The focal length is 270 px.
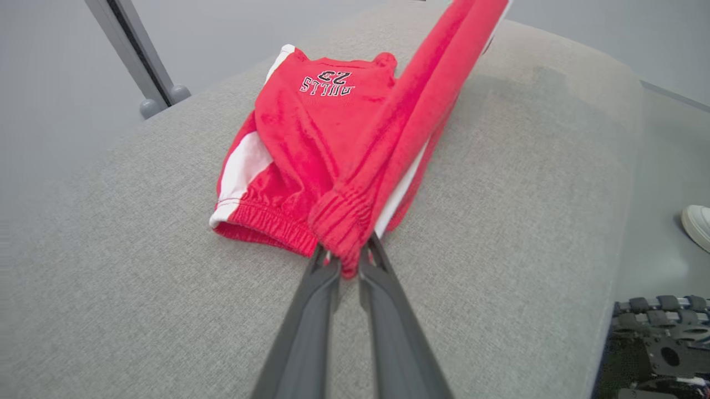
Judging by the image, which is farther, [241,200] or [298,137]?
[298,137]

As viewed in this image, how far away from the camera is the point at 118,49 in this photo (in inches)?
18.82

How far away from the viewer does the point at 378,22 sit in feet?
1.519

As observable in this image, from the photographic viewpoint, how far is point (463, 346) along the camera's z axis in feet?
0.546

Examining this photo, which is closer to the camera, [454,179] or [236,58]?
[454,179]

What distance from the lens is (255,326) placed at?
164 millimetres

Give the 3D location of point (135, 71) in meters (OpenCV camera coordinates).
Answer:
(-0.428, -0.275, 0.517)

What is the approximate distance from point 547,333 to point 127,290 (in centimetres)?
27.9

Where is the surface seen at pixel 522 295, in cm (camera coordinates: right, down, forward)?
(11.7, 5.8, 18.7)

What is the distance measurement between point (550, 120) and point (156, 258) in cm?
39.2

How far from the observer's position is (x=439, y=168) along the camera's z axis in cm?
24.0

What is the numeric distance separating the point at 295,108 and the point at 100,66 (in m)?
0.479

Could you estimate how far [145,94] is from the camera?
55.0 cm

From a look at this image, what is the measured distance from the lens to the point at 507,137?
0.269 m

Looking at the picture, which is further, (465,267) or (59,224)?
(59,224)

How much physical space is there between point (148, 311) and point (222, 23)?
654mm

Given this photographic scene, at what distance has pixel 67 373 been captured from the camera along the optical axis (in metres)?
0.148
